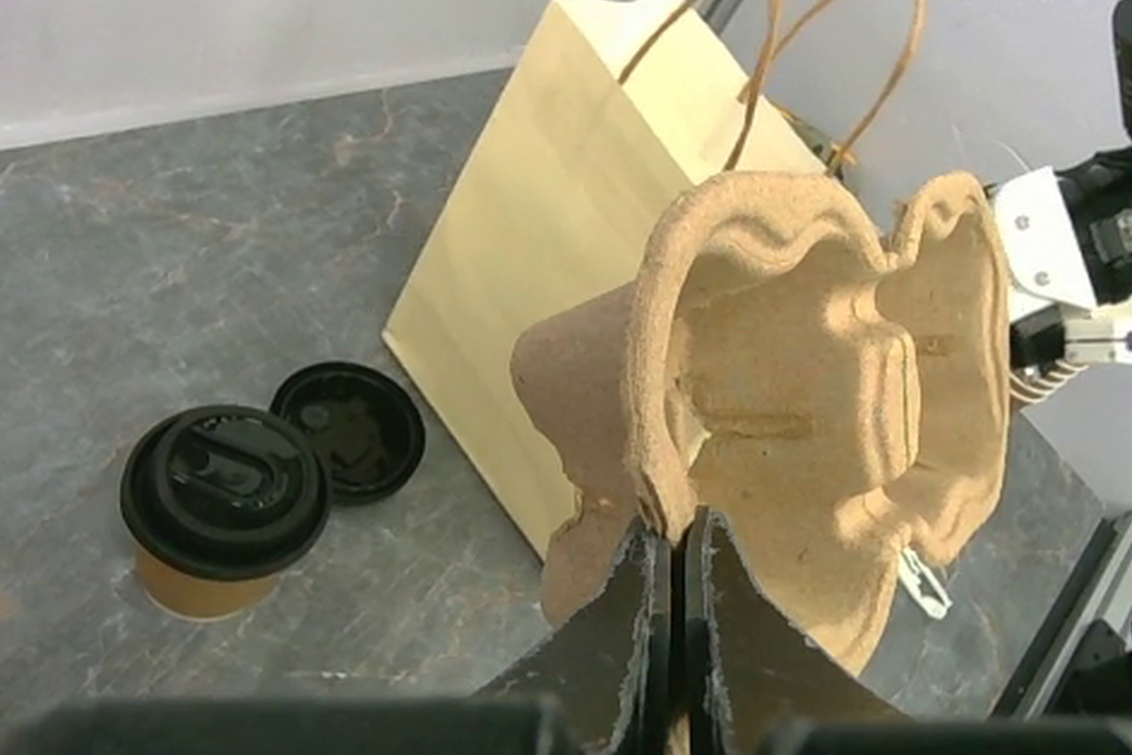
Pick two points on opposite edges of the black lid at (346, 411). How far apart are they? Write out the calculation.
Real span: about 8.8 cm
Edge pixels: (316, 367), (399, 488)
Apparent span = sqrt((399 - 316)^2 + (488 - 367)^2) = 147 px
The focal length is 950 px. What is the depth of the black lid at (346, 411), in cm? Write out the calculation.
Distance = focal length * real span / apparent span = 950 * 8.8 / 147 = 56.9 cm
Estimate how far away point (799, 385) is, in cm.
20.4
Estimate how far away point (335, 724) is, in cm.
3.4
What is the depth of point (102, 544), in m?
0.479
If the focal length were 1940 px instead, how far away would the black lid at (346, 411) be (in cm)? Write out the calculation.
Distance = focal length * real span / apparent span = 1940 * 8.8 / 147 = 116.1 cm
